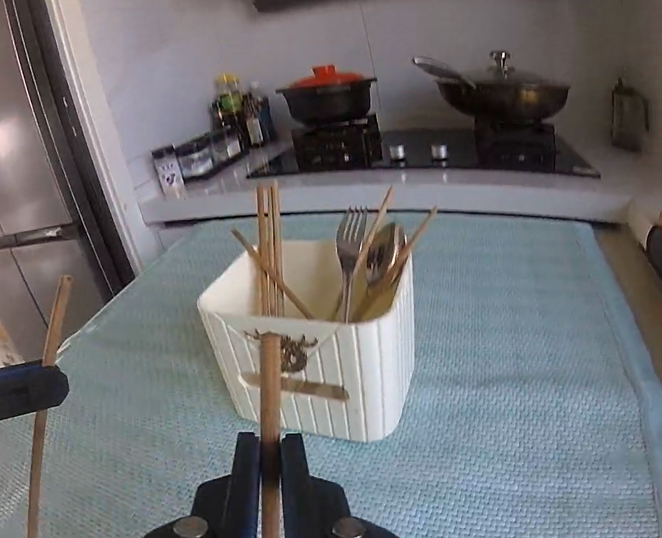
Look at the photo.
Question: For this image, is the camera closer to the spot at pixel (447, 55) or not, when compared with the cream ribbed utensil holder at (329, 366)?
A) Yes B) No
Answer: B) No

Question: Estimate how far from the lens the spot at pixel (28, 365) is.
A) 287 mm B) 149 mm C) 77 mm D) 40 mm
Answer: B) 149 mm

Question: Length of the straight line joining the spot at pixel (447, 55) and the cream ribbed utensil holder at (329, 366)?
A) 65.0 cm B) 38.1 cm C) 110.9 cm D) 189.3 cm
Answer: C) 110.9 cm

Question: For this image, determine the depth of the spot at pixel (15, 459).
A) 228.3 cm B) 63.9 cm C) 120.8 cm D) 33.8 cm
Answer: D) 33.8 cm

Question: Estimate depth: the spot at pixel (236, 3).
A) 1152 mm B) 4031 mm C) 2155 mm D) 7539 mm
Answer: A) 1152 mm

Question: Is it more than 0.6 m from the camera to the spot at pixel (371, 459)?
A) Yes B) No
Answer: B) No

